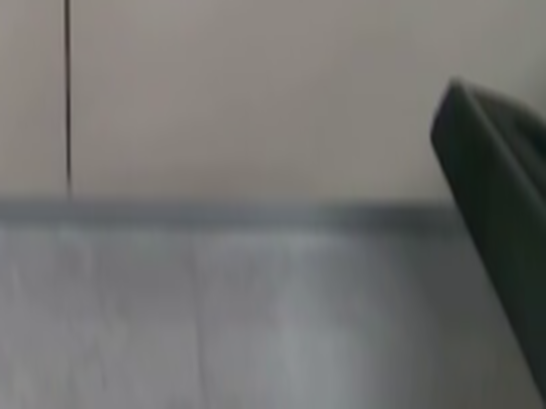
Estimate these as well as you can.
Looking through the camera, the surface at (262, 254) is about 88 cm away.
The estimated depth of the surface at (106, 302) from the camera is 80 cm.
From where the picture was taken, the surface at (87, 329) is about 78 cm away.
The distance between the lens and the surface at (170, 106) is 68 cm.
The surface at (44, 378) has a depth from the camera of 74 cm.
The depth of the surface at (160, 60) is 64 cm.
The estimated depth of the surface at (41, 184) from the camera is 72 cm.
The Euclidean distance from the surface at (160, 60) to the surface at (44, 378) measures 30 cm.
